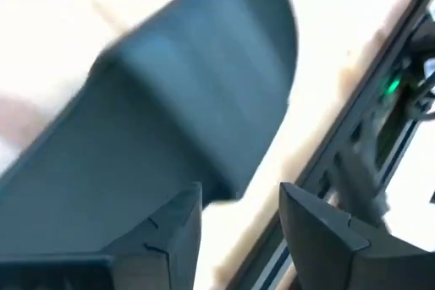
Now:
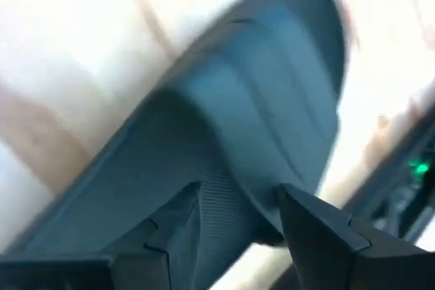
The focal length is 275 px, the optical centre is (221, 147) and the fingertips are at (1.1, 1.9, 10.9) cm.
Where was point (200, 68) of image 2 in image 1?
[143, 36]
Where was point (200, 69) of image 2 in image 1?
[143, 38]
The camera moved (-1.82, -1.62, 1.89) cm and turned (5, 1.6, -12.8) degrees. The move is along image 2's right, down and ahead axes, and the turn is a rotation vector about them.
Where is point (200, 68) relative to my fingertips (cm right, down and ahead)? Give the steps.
Same point in image 1: (143, 36)
Lens distortion: small
With the camera's turn undone = (143, 36) rotated by (-5, -1.6, 12.8) degrees = (161, 47)
Parallax in x = 161 − 200 = -39 px
Pixels from centre = 161 − 221 = -60 px
Depth = (focal length × move right − pixels from centre × move ahead) ÷ parallax = (275 × (-1.82) − (-60) × 1.89) ÷ (-39) = (-500.5 − (-113.4)) ÷ (-39) = -387.1 ÷ (-39) = 9.9 cm
Right of the camera = (x − centre x) × depth ÷ focal length = (200 − 221) × 9.9 ÷ 275 = -0.8 cm
Down from the camera = (y − centre y) × depth ÷ focal length = (68 − 147) × 9.9 ÷ 275 = -2.8 cm
From the fingertips = (right, down, depth) − fingertips = (-0.8, -2.8, 9.9) − (1.1, 1.9, 10.9) = (-1.9, -4.7, -1.0) cm
Is that point where the fingertips would close? no
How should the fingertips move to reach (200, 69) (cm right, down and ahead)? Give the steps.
Same point in image 1: (143, 38)
Lens distortion: small
With the camera's turn undone = (143, 38) rotated by (-5, -1.6, 12.8) degrees = (160, 49)
Parallax in x = 160 − 200 = -40 px
Pixels from centre = 160 − 221 = -61 px
Depth = (focal length × move right − pixels from centre × move ahead) ÷ parallax = (275 × (-1.82) − (-61) × 1.89) ÷ (-40) = (-500.5 − (-115.29)) ÷ (-40) = -385.21 ÷ (-40) = 9.6 cm
Right of the camera = (x − centre x) × depth ÷ focal length = (200 − 221) × 9.6 ÷ 275 = -0.7 cm
Down from the camera = (y − centre y) × depth ÷ focal length = (69 − 147) × 9.6 ÷ 275 = -2.7 cm
From the fingertips = (right, down, depth) − fingertips = (-0.7, -2.7, 9.6) − (1.1, 1.9, 10.9) = (-1.8, -4.6, -1.3) cm
Is that point where the fingertips would close? no
